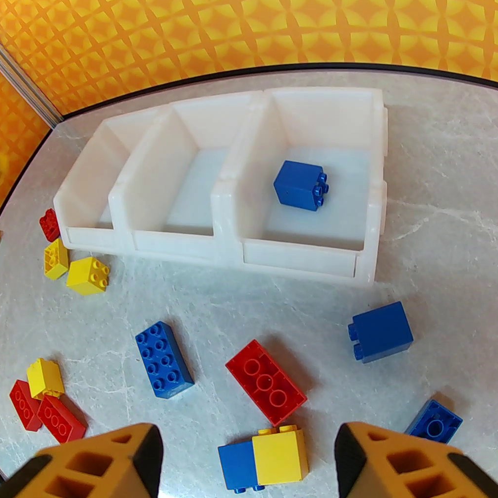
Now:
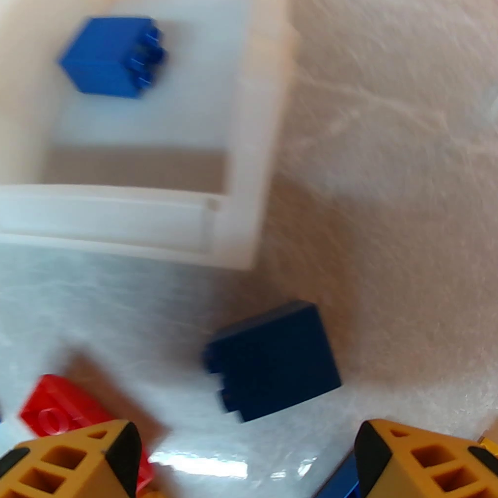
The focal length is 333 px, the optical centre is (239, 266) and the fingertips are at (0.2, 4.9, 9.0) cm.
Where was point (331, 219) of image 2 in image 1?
[413, 274]
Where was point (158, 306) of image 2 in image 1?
[324, 314]
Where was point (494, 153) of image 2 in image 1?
out of view
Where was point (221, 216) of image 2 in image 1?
[361, 258]
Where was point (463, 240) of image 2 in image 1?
[489, 283]
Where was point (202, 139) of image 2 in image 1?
[350, 234]
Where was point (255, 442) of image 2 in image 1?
[368, 393]
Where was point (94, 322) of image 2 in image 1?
[286, 321]
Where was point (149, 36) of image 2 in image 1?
[322, 177]
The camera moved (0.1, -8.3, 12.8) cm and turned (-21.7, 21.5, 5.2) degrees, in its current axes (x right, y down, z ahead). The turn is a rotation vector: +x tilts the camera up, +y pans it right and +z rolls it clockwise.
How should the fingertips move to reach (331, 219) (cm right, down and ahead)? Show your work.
Same point in image 1: (413, 274)
Lens distortion: small
Corrected for the turn = (413, 274) rotated by (21.7, -21.5, -5.2) degrees = (274, 138)
Disparity in y = 138 - 219 = -81 px
Pixels from centre = 138 - 266 = -128 px
Depth = (focal length × move down - pixels from centre × move ahead) / disparity = (333 × (-8.3) - (-128) × 12.8) / (-81) = (-2763.9 - (-1638.4)) / (-81) = -1125.5 / (-81) = 13.9 cm
Right of the camera = (x - centre x) × depth / focal length = (331 - 239) × 13.9 / 333 = 3.8 cm
Down from the camera = (y - centre y) × depth / focal length = (219 - 266) × 13.9 / 333 = -2.0 cm
From the fingertips = (right, down, depth) - fingertips = (3.8, -2.0, 13.9) - (0.2, 4.9, 9.0) = (3.6, -6.9, 4.9) cm
Would the fingertips close on that exact spot? no
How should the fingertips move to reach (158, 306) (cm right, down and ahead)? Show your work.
Same point in image 1: (324, 314)
Lens distortion: small
Corrected for the turn = (324, 314) rotated by (21.7, -21.5, -5.2) degrees = (194, 183)
Disparity in y = 183 - 306 = -123 px
Pixels from centre = 183 - 266 = -83 px
Depth = (focal length × move down - pixels from centre × move ahead) / disparity = (333 × (-8.3) - (-83) × 12.8) / (-123) = (-2763.9 - (-1062.4)) / (-123) = -1701.5 / (-123) = 13.8 cm
Right of the camera = (x - centre x) × depth / focal length = (158 - 239) × 13.8 / 333 = -3.4 cm
Down from the camera = (y - centre y) × depth / focal length = (306 - 266) × 13.8 / 333 = 1.7 cm
From the fingertips = (right, down, depth) - fingertips = (-3.4, 1.7, 13.8) - (0.2, 4.9, 9.0) = (-3.6, -3.2, 4.8) cm
Would the fingertips close on that exact spot? no
